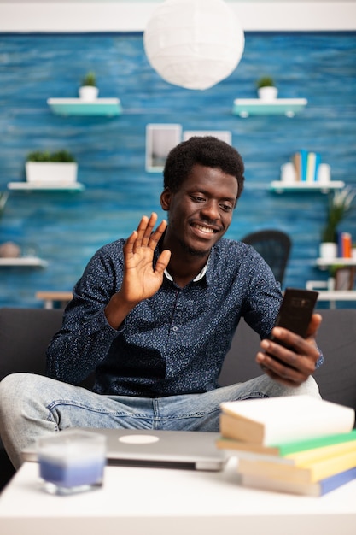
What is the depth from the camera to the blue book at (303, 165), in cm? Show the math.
Opposite edges: (303, 149), (303, 181)
Actual size across the line of sight ≈ 24.1 cm
Apparent size = 181 - 149 = 32 px
Focal length ≈ 650 px
Depth = focal length * actual size / apparent size = 650 * 24.1 / 32 = 489.5 cm
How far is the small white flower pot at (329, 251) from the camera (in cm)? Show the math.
Opposite edges: (319, 251), (337, 251)
Actual size across the line of sight ≈ 13.7 cm
Apparent size = 337 - 319 = 18 px
Depth = focal length * actual size / apparent size = 650 * 13.7 / 18 = 494.7 cm
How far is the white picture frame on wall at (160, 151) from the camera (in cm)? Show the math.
Opposite edges: (161, 123), (161, 172)
Actual size across the line of sight ≈ 38.7 cm
Apparent size = 172 - 123 = 49 px
Depth = focal length * actual size / apparent size = 650 * 38.7 / 49 = 513.4 cm
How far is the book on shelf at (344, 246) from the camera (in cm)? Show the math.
Opposite edges: (345, 232), (345, 258)
Actual size across the line of sight ≈ 19.3 cm
Apparent size = 258 - 232 = 26 px
Depth = focal length * actual size / apparent size = 650 * 19.3 / 26 = 482.5 cm
